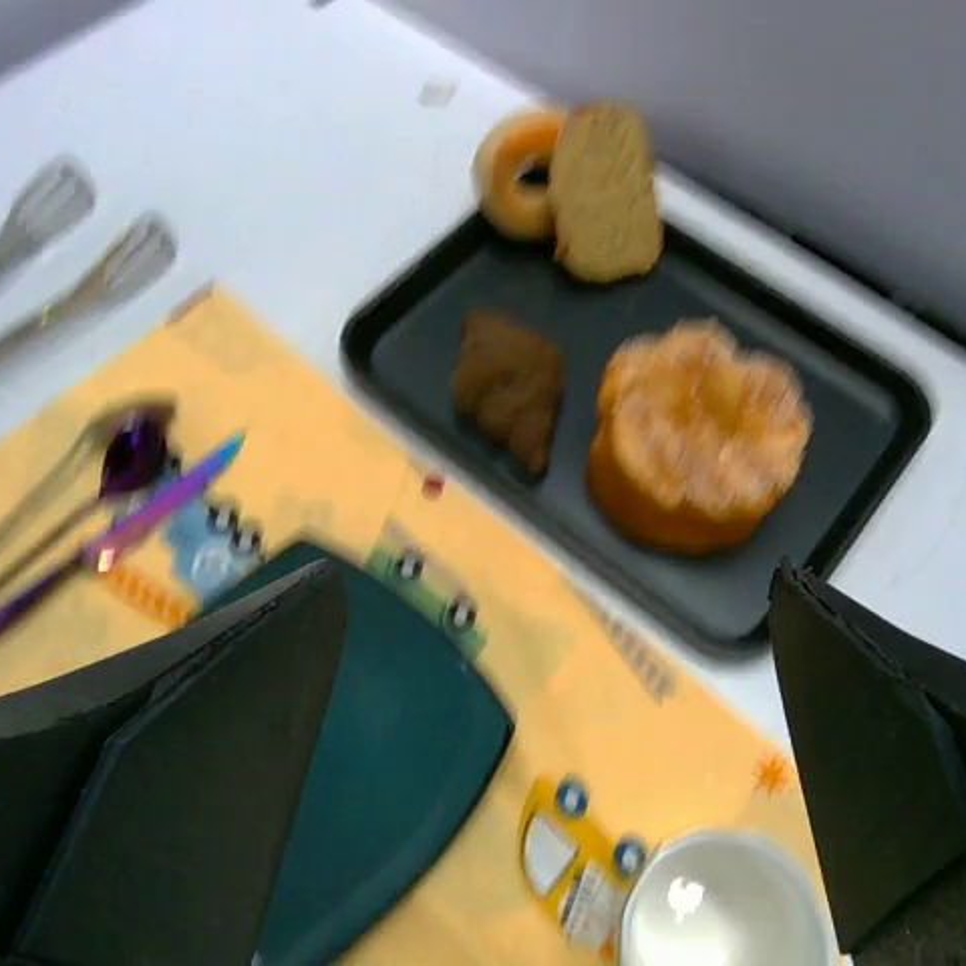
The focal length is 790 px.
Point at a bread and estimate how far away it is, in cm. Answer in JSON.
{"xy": [600, 166], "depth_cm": 52.4}
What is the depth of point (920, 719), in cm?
8.5
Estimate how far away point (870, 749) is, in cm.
9.9
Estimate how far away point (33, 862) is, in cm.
6.5
